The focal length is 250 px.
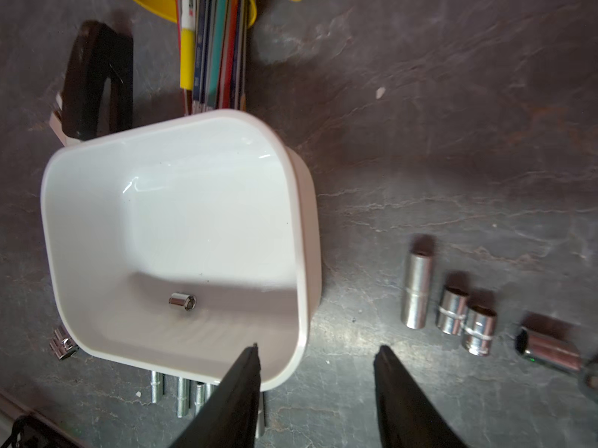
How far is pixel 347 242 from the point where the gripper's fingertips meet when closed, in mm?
110

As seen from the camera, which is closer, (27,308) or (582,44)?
(582,44)

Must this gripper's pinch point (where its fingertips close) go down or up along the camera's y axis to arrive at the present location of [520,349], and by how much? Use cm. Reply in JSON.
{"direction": "down", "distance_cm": 2.3}

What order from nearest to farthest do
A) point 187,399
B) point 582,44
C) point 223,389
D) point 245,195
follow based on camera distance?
point 223,389 → point 582,44 → point 245,195 → point 187,399

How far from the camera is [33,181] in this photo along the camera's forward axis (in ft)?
1.21

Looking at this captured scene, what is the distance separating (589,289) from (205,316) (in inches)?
11.52

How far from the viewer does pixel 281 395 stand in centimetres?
23.8

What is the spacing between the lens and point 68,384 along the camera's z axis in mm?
386

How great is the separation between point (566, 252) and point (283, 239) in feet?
0.62

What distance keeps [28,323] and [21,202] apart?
6.86 inches

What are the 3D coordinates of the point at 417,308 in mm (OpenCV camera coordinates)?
(80, 53, 165)

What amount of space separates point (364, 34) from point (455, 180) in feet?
0.38

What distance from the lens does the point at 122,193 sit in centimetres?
26.9

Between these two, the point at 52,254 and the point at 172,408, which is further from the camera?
the point at 172,408

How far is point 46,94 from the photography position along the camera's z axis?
0.34 metres

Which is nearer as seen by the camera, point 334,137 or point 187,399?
point 334,137

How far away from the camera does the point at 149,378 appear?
312mm

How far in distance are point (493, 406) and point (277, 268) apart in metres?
0.18

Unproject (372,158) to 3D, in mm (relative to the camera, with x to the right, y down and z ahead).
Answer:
(54, -44, 180)

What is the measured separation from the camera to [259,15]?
0.671 feet

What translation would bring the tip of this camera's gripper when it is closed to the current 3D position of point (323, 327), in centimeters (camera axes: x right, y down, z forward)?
(1.5, 3.1, 11.5)

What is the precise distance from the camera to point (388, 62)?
170 mm

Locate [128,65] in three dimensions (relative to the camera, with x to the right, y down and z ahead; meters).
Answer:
(-0.171, -0.150, 0.264)

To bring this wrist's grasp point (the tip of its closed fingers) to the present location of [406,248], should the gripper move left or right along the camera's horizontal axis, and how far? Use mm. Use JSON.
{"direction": "right", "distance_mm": 72}

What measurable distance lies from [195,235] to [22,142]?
323mm

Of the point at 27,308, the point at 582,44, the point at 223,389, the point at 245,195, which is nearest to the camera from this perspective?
the point at 223,389

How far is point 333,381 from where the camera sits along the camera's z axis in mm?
214
